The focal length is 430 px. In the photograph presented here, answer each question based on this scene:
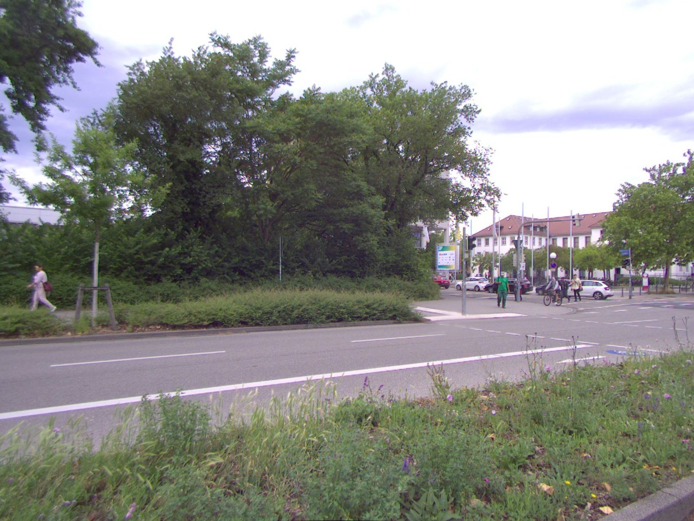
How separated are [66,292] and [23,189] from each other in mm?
6703

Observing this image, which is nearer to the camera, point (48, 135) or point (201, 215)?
point (48, 135)

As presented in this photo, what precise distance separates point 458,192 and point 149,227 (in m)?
23.7

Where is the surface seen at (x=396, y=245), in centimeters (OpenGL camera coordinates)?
(296, 88, -2582)

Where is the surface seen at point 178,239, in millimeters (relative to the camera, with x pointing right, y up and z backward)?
(-7686, 914, -19329)

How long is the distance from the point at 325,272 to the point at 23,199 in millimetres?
13545

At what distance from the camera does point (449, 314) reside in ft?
54.7

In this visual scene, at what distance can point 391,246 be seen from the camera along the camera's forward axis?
25.7 m

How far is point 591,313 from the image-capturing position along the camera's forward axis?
18.0m

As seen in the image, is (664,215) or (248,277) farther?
(664,215)

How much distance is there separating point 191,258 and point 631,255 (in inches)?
1698

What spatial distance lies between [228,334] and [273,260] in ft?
34.5

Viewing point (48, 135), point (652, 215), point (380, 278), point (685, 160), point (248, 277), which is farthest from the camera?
point (685, 160)

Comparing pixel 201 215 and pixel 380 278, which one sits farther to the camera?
pixel 380 278

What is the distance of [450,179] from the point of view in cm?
3612

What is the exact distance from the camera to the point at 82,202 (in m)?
10.2

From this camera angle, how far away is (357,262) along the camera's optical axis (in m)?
23.8

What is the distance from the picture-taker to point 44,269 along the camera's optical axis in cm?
1427

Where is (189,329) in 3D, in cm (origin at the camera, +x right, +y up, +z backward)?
(-416, -176, -1123)

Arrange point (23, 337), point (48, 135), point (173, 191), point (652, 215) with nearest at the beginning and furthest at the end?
point (23, 337), point (48, 135), point (173, 191), point (652, 215)

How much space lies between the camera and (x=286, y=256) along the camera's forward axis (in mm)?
21153

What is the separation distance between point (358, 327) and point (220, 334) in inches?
154

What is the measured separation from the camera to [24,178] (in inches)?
392
